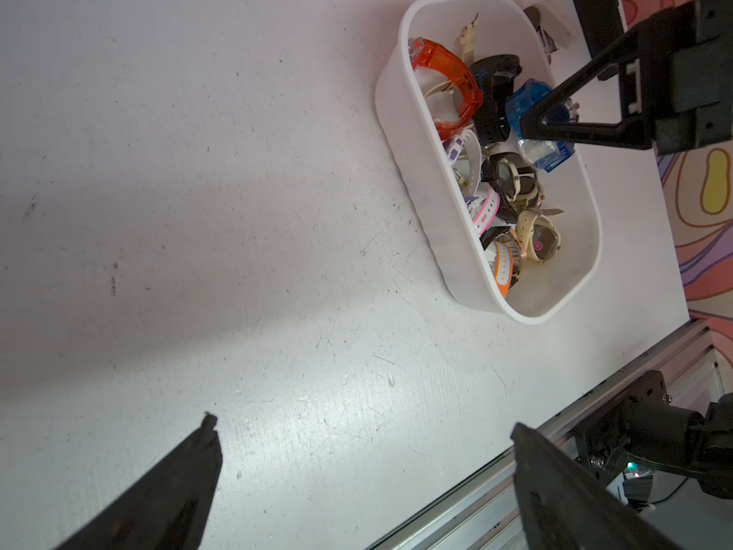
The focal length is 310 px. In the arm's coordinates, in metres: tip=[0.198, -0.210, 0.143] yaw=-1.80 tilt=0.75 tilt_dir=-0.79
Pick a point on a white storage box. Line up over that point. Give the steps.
White storage box: at (435, 20)
Where the gripper would land: (276, 377)
Gap right in the image ≈ 0.109 m
Gap up in the image ≈ 0.266 m
Image right, in the arm's axes = (cos(yaw), sin(yaw)) = (cos(-1.80), sin(-1.80)) = (-0.227, -0.974)
Image up, in the arm's axes = (-sin(yaw), cos(yaw)) = (0.974, -0.227)
Move = gap right × image right + gap up × image up = 0.109 × (-0.227, -0.974) + 0.266 × (0.974, -0.227) = (0.234, -0.167) m
New position = tip + move = (0.198, -0.210) + (0.234, -0.167) = (0.432, -0.377) m
Distance to move = √(0.234² + (-0.167)²) = 0.287 m
Lined up before moving (within 0.02 m)? 0.287 ≥ 0.02, so no
